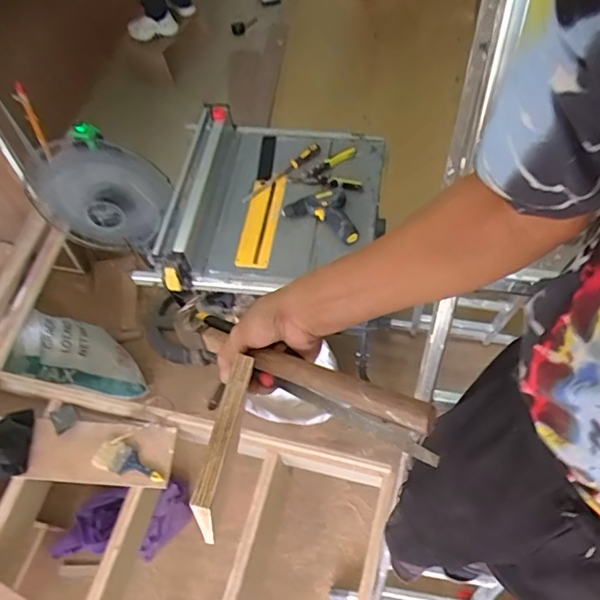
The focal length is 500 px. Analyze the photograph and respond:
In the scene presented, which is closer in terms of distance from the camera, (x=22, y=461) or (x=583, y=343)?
(x=583, y=343)

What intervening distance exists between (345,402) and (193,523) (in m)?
1.569

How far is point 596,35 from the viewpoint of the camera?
0.224 meters

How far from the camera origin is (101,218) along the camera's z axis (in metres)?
1.526

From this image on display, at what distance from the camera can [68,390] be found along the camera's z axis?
1.685 m

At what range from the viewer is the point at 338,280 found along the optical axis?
47.2 centimetres

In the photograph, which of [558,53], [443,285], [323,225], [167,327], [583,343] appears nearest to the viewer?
[558,53]

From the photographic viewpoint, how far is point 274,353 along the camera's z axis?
1.626ft

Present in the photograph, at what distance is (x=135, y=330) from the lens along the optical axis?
7.193ft

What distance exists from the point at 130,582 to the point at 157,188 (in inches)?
52.31

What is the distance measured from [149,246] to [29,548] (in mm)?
1069

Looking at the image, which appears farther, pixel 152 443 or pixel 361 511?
pixel 361 511

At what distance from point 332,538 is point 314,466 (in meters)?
0.354

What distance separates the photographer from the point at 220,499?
1.785 meters

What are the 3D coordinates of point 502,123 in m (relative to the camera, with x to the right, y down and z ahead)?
(0.132, -0.111, 0.340)

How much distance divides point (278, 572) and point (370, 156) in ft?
4.516

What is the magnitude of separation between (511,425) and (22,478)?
1.534 metres

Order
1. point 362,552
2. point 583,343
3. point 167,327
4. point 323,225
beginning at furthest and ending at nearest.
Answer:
point 167,327, point 362,552, point 323,225, point 583,343

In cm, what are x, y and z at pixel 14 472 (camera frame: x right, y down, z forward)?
(-84.0, 51.8, 150.3)

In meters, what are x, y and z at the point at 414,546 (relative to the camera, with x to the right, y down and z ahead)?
(0.162, 0.350, 0.656)

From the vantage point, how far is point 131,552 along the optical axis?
172.8cm

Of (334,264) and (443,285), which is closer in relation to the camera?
(443,285)

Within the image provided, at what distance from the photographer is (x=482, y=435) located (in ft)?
1.720
